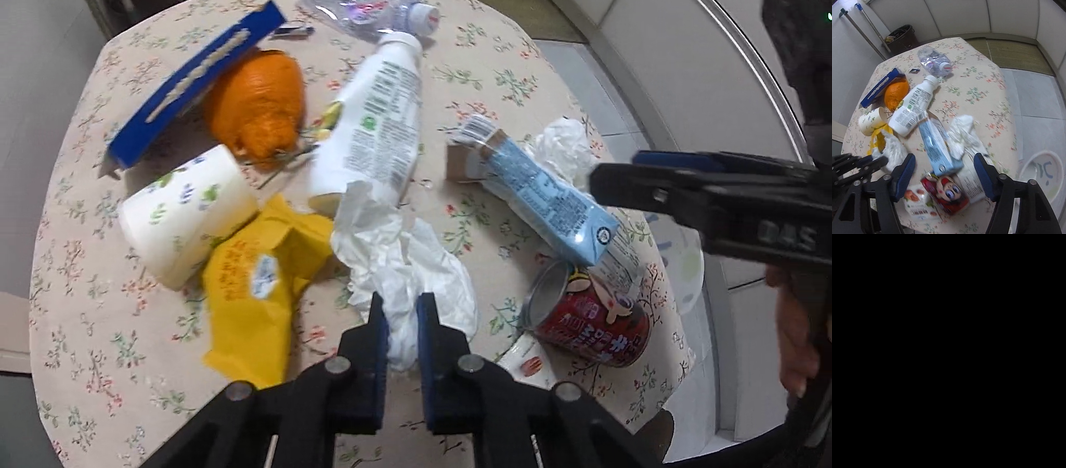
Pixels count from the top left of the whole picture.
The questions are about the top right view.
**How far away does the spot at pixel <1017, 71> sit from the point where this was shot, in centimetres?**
Looks like 53.0 centimetres.

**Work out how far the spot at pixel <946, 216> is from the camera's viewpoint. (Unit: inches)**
Its depth is about 6.1 inches.

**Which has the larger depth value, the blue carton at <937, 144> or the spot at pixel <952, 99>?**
That's the spot at pixel <952, 99>.

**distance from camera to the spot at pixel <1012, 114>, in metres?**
Estimated at 0.220 metres.

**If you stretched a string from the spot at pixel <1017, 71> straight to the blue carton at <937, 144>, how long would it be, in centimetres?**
Just about 65.0 centimetres.

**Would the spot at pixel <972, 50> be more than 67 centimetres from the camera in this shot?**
nope

